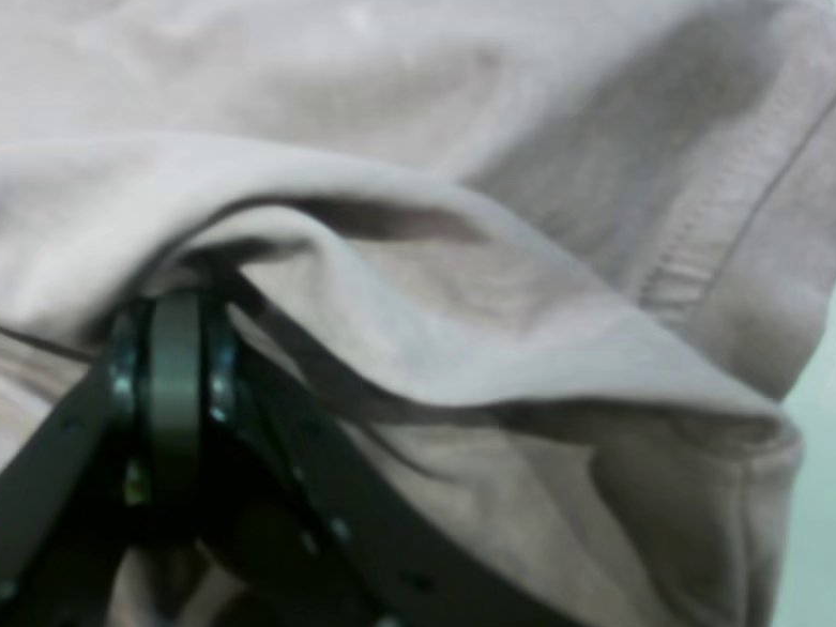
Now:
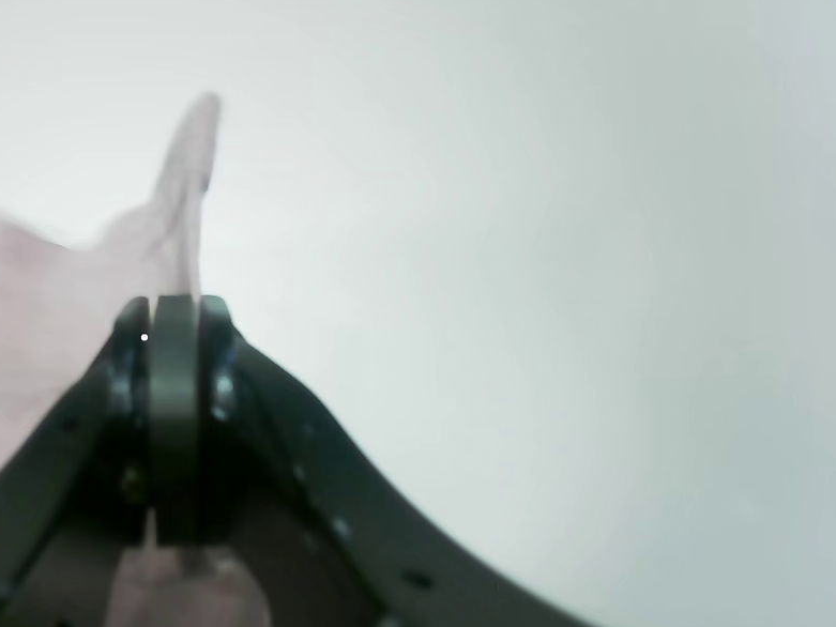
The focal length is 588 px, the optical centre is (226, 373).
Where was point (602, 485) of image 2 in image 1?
out of view
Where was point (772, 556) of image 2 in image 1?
out of view
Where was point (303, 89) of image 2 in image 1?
out of view
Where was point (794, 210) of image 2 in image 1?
out of view
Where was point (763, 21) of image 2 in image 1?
out of view
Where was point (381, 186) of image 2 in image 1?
out of view
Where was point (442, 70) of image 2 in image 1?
out of view
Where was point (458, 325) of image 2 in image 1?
out of view
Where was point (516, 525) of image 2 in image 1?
out of view
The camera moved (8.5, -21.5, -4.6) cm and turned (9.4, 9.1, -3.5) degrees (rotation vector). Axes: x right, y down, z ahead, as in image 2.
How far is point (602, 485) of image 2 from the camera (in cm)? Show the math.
Same point in image 1: out of view, so can't triangulate
Estimated depth ≈ 21.1 cm
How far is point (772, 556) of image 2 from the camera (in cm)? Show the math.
Same point in image 1: out of view, so can't triangulate
Estimated depth ≈ 21.4 cm
